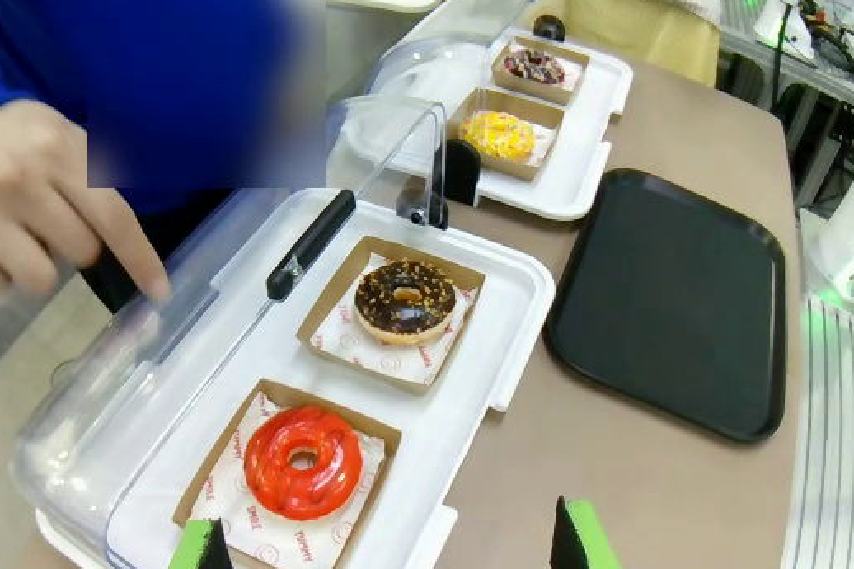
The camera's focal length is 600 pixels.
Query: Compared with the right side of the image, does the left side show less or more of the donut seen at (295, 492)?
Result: more
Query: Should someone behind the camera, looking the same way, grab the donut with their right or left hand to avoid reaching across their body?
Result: left
